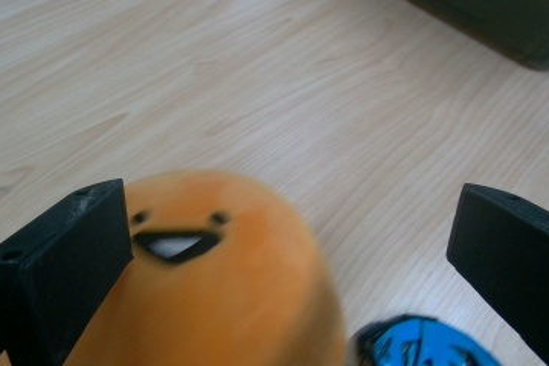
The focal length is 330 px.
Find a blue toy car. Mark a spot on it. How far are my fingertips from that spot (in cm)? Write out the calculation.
Where the fingertips would meet: pixel (285, 205), depth: about 11.4 cm
Blue toy car: pixel (423, 346), depth: about 16.3 cm
Forward = object depth - fingertip depth = 16.3 - 11.4 = 4.9 cm
Right of the fingertips: about 7.2 cm
Down from the fingertips: about 7.4 cm
Straight-line distance = sqrt(forward^2 + right^2 + down^2) = sqrt(4.9^2 + 7.2^2 + 7.4^2) = 11.4 cm
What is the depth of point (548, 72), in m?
0.288
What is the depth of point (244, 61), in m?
0.278
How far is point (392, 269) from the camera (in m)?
0.198
